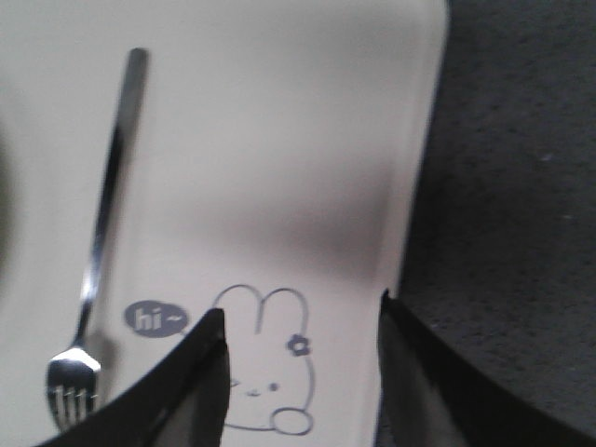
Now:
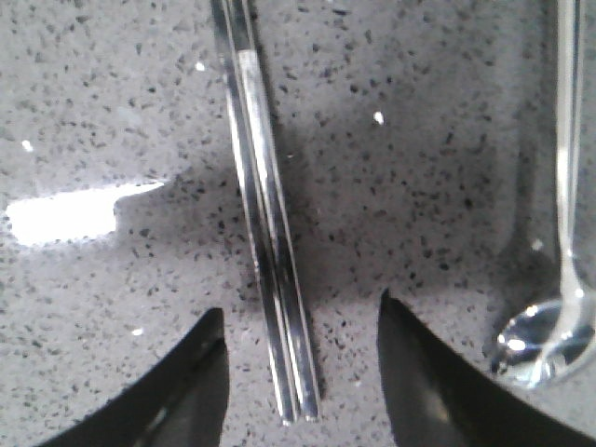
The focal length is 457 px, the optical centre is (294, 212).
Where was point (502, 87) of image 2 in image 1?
out of view
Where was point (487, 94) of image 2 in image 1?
out of view
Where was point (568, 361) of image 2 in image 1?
out of view
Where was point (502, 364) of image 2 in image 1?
out of view
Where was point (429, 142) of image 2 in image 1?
out of view
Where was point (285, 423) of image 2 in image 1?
out of view
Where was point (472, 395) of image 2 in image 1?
on the gripper
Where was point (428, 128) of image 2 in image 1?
out of view
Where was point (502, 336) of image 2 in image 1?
out of view
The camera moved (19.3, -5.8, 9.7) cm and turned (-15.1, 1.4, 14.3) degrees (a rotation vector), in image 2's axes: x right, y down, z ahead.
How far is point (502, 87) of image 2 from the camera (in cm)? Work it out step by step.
Match in image 1: out of view, so can't triangulate
Depth ≈ 12.8 cm
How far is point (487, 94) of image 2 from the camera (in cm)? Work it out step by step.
Match in image 1: out of view, so can't triangulate
Depth ≈ 12.9 cm
